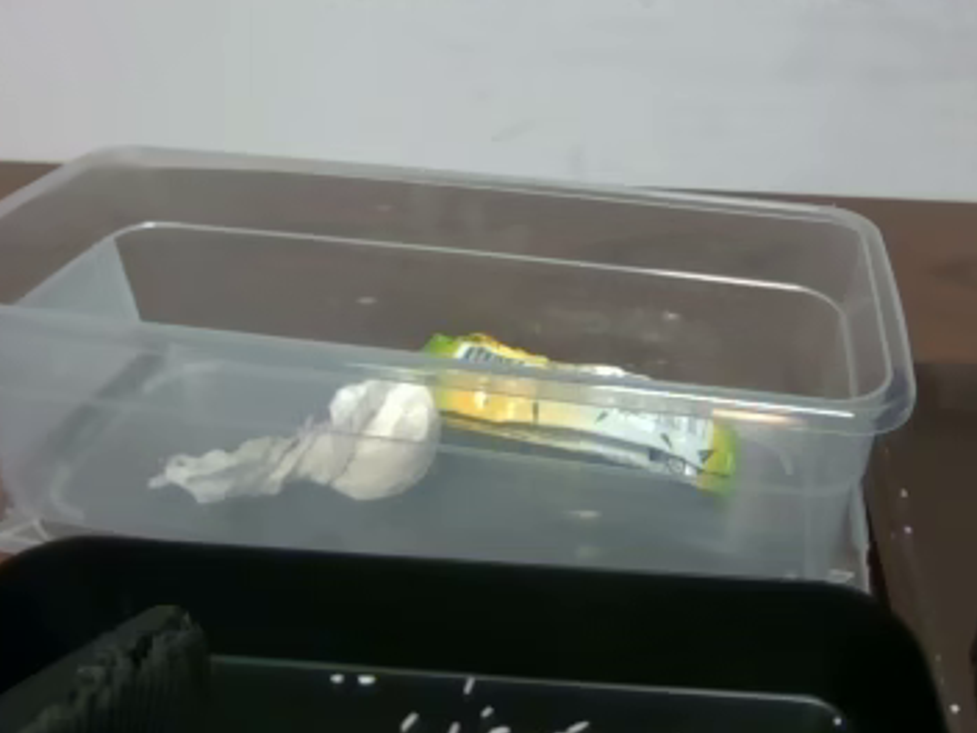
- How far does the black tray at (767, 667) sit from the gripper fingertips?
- Approximately 19.7cm
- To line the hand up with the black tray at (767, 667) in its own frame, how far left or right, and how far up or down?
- 5.5cm to the right and 13.9cm down
